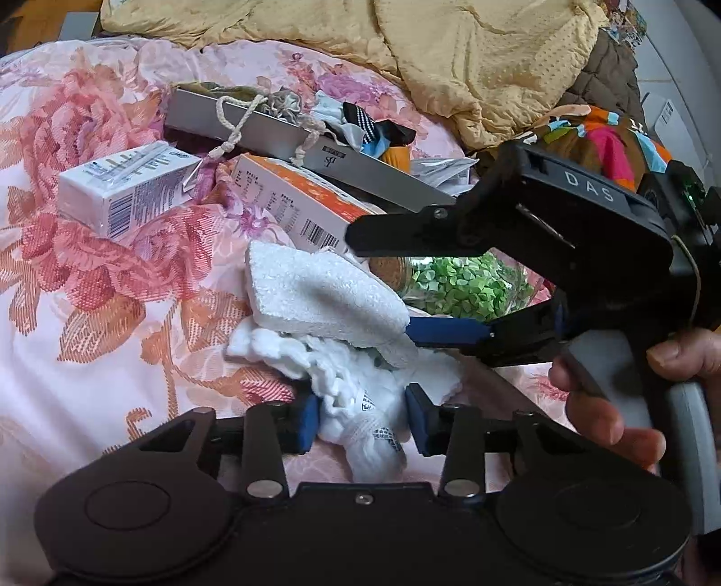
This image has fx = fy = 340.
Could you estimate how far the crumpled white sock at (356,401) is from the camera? 13.2 cm.
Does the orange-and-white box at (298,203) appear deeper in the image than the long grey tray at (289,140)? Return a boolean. False
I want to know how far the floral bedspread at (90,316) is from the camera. 10.5 cm.
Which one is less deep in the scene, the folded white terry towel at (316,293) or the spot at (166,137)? The folded white terry towel at (316,293).
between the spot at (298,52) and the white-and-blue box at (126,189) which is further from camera The spot at (298,52).
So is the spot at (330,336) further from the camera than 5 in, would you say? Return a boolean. True
